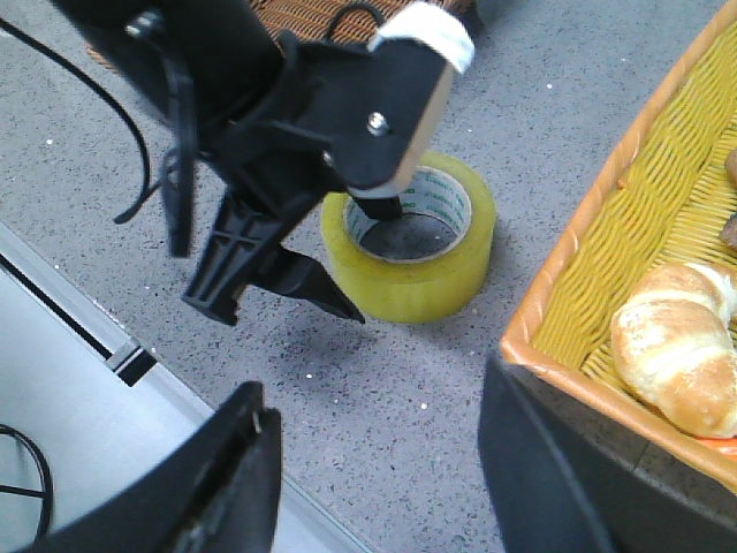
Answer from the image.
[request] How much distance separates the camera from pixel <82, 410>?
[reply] About 126.8 cm.
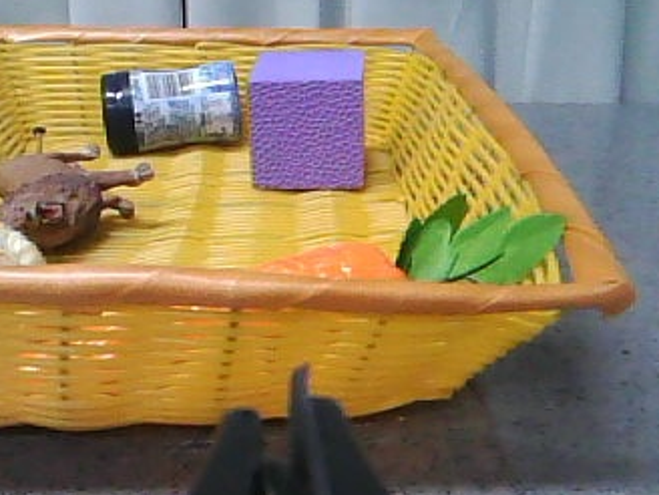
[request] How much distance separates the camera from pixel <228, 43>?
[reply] About 60.8 cm.
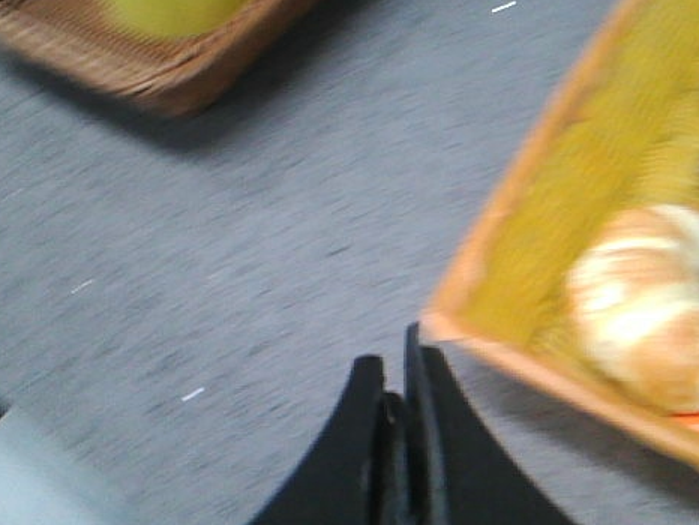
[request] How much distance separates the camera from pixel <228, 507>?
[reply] About 32.6 cm.
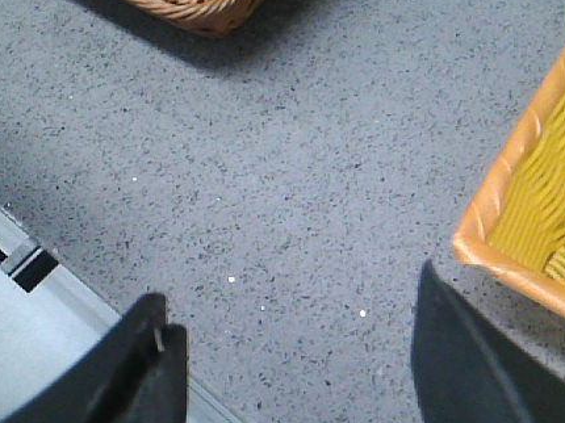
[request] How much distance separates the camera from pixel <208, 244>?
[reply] About 37.0 cm.
